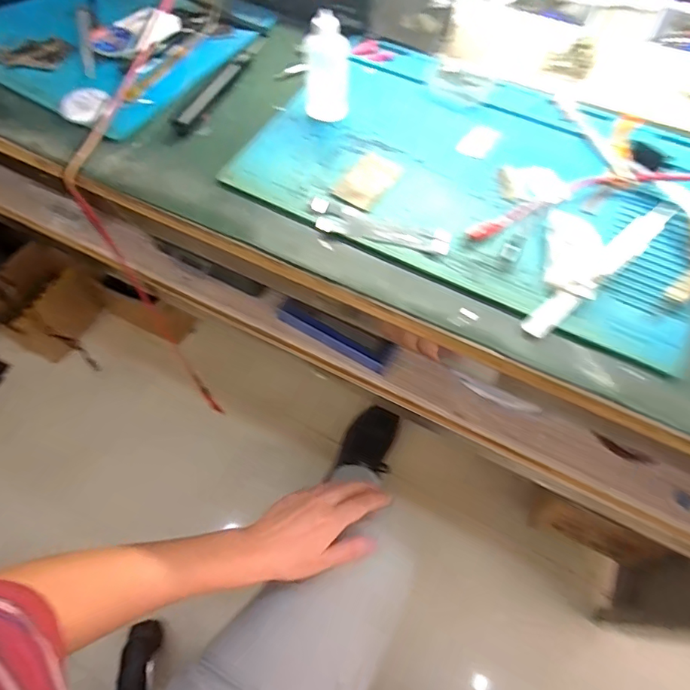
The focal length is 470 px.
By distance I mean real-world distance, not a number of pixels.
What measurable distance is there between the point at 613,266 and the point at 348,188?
0.212 m

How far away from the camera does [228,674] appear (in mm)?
418

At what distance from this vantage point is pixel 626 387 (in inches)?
12.71

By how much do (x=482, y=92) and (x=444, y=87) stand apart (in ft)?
0.119

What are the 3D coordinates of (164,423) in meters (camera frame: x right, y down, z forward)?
(-0.441, 0.193, 1.144)

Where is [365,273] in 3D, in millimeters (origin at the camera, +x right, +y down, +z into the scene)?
(16, -54, 353)

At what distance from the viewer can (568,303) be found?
0.328m

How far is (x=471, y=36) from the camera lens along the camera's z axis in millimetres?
474

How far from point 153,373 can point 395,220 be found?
3.158 ft

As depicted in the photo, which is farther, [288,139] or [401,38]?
[401,38]

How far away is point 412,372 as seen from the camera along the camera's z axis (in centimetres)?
47.3

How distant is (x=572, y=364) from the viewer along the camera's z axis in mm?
315

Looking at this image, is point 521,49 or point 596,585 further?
point 596,585

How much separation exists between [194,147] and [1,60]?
0.234 meters

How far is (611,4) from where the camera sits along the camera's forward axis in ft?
1.703

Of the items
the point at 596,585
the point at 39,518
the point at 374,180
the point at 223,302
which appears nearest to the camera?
the point at 374,180

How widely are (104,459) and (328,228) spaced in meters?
1.001

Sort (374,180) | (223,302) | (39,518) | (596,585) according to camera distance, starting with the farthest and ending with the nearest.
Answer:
(39,518) > (596,585) > (223,302) > (374,180)

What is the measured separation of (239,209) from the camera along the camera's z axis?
1.241 feet

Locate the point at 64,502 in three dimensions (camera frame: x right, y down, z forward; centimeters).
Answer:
(-64.4, 36.1, 107.3)

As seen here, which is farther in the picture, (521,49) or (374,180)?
(521,49)

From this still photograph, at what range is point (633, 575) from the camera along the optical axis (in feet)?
2.791

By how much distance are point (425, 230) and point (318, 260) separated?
8.7cm
